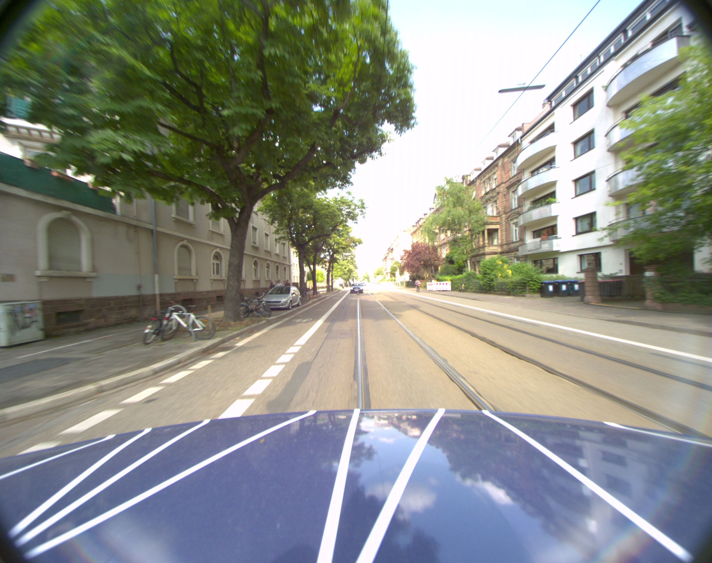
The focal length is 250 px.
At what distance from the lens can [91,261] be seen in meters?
8.50

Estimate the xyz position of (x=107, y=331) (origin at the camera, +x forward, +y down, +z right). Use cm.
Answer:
(889, 169, -889)

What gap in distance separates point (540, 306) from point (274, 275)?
76.0 ft

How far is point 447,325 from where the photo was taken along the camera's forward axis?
8739mm

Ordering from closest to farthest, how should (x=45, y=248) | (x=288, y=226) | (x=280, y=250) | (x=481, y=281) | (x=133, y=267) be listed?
1. (x=45, y=248)
2. (x=133, y=267)
3. (x=288, y=226)
4. (x=481, y=281)
5. (x=280, y=250)

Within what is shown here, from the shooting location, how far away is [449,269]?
38715mm

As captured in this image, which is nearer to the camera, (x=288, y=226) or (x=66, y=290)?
(x=66, y=290)

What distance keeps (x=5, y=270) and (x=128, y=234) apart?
387 cm

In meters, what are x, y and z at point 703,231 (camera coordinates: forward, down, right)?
(8.09, -1.70, 11.19)

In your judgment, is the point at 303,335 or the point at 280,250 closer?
the point at 303,335

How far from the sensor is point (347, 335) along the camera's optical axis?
7.86 meters

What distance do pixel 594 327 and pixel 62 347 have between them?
1534 centimetres

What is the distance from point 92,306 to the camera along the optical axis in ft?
27.6

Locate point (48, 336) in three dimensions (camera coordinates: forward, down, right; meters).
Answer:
(7.23, 1.52, -8.94)

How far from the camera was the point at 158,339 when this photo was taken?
671 centimetres

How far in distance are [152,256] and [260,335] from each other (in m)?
6.83

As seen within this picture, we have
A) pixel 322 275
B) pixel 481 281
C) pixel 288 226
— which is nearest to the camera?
pixel 288 226

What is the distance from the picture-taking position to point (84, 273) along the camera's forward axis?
8.26 m

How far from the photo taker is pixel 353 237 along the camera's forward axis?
124 ft

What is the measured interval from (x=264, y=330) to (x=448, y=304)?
1077 cm

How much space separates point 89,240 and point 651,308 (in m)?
20.3

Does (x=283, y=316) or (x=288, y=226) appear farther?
(x=288, y=226)

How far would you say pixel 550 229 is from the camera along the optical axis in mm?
24697
